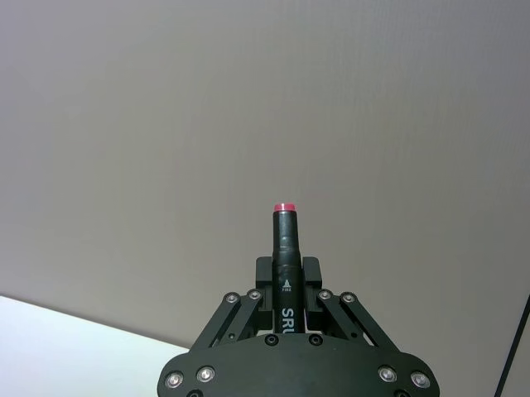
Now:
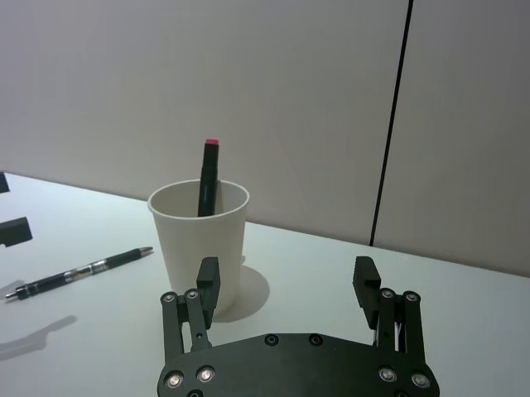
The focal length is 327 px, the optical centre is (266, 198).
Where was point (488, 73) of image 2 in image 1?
out of view
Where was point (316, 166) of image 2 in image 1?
[410, 320]
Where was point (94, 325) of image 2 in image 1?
out of view
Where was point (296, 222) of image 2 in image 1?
hidden
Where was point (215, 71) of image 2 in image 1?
[262, 182]
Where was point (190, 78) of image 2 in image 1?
[221, 187]
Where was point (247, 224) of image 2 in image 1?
hidden
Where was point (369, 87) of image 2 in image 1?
[509, 225]
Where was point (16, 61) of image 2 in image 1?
out of view
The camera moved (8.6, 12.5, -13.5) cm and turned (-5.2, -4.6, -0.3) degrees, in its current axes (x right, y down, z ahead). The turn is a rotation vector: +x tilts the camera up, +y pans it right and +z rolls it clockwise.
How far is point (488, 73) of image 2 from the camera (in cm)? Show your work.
Match in image 1: out of view, so can't triangulate
Estimated depth ≈ 31.9 cm
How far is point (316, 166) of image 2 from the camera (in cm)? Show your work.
Match in image 1: (410, 320)
Lens distortion: small
With the camera's turn undone = (410, 320) rotated by (5.2, 4.6, 0.3) degrees = (437, 292)
Parallax in y = 292 − 166 = 126 px
Pixels from centre = 292 − 198 = 94 px
Depth = (focal length × move down − pixels from centre × move ahead) / parallax = (327 × 12.5 − 94 × (-13.5)) / 126 = (4087.5 − (-1269)) / 126 = 5356.5 / 126 = 42.5 cm
